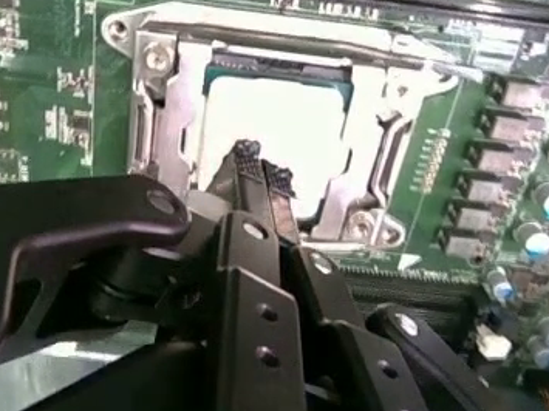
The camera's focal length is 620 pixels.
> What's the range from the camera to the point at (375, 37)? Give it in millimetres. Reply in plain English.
Estimated at 177 mm.
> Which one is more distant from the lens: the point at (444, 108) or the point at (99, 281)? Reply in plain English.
The point at (444, 108) is the farther one.
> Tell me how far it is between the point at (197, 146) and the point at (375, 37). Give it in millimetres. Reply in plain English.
About 59 mm, straight-line.
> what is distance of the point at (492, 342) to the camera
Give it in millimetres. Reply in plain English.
Depth: 215 mm.
